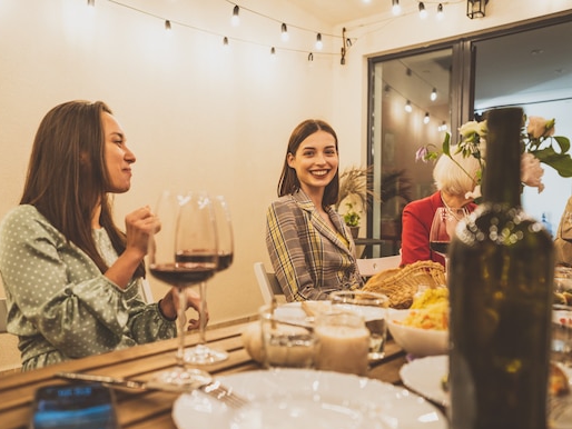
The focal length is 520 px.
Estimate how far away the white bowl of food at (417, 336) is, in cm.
91.3
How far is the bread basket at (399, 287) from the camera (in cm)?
150.3
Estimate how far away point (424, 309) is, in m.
0.951
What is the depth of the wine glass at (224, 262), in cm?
87.5
